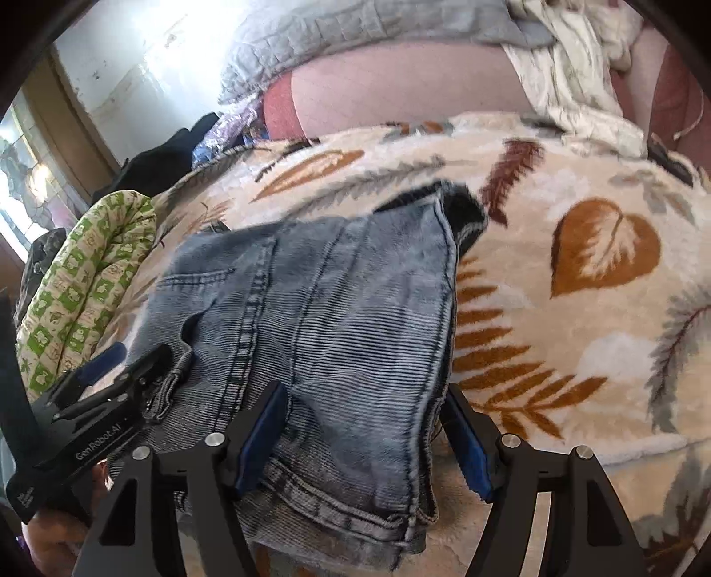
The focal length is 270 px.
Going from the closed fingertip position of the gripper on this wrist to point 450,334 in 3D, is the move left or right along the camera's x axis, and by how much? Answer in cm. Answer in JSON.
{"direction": "right", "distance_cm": 2.9}

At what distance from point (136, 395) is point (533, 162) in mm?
428

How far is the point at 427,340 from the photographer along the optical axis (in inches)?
3.52

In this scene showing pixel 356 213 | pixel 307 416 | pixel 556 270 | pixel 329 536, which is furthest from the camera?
pixel 356 213

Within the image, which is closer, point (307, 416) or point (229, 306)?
point (307, 416)

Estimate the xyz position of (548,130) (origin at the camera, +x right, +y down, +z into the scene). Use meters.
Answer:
(0.303, -0.294, 0.285)

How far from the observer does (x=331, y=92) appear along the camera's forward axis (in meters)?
0.375

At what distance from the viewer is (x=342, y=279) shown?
0.125 m

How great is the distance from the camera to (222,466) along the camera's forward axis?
63 millimetres

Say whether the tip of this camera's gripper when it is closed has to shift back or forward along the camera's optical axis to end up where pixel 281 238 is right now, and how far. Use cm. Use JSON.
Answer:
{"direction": "forward", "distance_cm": 2.7}

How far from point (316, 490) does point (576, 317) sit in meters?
0.180

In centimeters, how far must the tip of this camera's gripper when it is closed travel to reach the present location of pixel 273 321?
5.5

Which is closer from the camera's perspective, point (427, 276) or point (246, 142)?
point (427, 276)

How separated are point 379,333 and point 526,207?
0.210 metres

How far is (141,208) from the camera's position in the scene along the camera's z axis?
369 mm

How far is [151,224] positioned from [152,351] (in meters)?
0.418

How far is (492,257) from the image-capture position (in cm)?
18.8

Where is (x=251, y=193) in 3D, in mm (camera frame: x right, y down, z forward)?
(-173, -191, 382)

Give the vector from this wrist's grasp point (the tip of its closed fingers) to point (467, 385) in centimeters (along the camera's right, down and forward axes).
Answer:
(5.9, 0.4, 1.2)

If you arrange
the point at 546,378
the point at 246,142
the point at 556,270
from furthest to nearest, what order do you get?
the point at 246,142, the point at 556,270, the point at 546,378

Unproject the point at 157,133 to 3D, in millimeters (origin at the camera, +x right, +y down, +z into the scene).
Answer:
(-790, -704, 665)

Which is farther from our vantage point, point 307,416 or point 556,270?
point 556,270

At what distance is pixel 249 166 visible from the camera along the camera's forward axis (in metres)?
0.449

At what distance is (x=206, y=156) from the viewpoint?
476 millimetres

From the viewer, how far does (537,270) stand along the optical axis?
0.170 metres

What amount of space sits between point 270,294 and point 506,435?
12.6 centimetres

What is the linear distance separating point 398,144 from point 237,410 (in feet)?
1.289
